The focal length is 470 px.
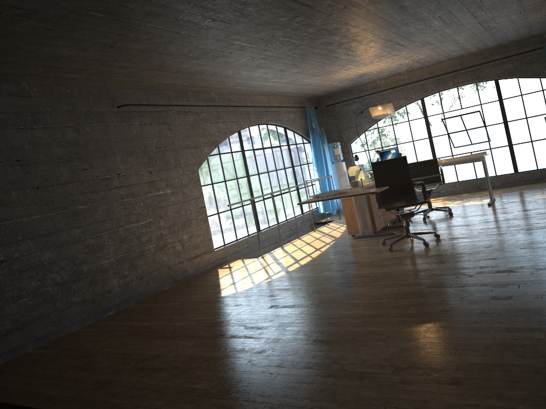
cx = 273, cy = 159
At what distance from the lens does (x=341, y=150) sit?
10.0m

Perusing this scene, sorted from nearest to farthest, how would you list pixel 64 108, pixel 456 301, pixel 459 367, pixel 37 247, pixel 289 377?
1. pixel 459 367
2. pixel 289 377
3. pixel 456 301
4. pixel 37 247
5. pixel 64 108

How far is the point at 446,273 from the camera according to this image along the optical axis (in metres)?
4.03

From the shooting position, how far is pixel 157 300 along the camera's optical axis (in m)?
5.24

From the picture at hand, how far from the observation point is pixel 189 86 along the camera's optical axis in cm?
644

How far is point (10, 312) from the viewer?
4201 millimetres

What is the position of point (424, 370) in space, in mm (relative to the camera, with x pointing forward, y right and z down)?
(2419, 780, 1091)

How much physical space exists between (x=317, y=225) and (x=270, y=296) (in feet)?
16.2

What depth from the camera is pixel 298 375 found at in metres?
2.66

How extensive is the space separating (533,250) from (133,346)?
11.6ft

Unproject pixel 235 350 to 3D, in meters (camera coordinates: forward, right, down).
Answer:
(3.24, -0.26, 1.32)

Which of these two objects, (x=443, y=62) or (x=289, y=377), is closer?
(x=289, y=377)

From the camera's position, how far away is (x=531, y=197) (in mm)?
6951

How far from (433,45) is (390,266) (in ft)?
12.8

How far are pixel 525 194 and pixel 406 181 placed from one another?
281 cm

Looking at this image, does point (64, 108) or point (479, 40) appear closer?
point (64, 108)

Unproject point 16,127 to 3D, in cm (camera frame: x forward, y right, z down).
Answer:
(456, -249, -31)

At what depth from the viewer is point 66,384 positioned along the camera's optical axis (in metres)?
3.25

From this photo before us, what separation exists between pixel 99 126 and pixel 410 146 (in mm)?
20375

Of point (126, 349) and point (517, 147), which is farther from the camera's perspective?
point (517, 147)

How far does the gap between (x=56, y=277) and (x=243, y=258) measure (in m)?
3.05

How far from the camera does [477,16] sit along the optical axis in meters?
5.82

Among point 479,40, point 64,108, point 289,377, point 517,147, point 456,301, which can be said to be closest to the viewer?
point 289,377
